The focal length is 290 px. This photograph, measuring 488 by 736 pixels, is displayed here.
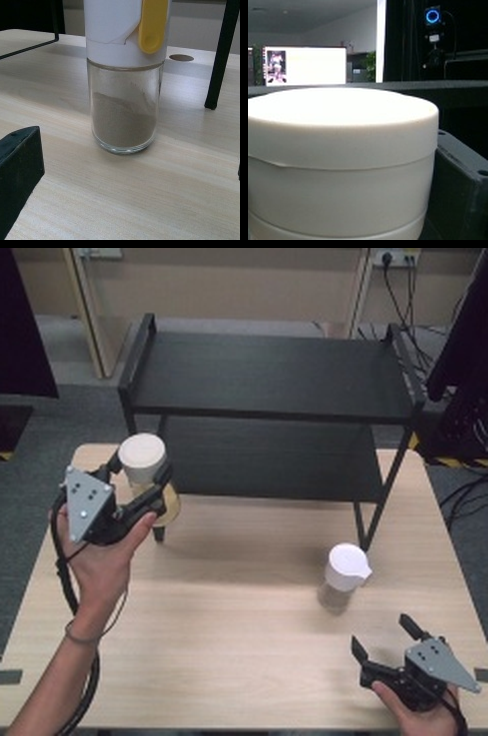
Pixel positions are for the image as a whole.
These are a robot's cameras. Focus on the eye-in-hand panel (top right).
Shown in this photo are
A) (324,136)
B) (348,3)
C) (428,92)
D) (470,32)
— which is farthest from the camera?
(348,3)

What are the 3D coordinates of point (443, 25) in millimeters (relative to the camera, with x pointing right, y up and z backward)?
(287, 371, -1234)

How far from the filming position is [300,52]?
1788 millimetres

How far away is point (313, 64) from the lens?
1.851 m

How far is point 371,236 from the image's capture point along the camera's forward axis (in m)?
0.064

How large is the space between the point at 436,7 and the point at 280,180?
49.42 inches

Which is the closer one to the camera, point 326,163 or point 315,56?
point 326,163

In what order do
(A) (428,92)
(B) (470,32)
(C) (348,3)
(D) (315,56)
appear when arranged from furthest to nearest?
(C) (348,3) > (D) (315,56) > (B) (470,32) > (A) (428,92)

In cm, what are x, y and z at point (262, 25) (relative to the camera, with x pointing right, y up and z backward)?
(-193.1, 173.3, -505.8)

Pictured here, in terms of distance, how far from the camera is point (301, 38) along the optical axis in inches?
221.43

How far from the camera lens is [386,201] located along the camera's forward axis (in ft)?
0.211

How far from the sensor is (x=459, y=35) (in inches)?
47.77

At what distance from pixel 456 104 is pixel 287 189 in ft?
0.563

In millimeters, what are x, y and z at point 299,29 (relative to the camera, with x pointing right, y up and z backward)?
(-1327, 1746, -5482)

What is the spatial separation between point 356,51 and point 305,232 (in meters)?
5.001

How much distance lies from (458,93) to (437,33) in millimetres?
1104

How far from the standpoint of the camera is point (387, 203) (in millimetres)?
65

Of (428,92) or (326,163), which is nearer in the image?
(326,163)

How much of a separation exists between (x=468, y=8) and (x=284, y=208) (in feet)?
4.124

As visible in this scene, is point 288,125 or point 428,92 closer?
point 288,125

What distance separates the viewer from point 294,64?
176.4 cm

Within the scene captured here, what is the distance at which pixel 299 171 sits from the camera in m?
0.058

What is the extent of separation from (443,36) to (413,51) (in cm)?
12.1
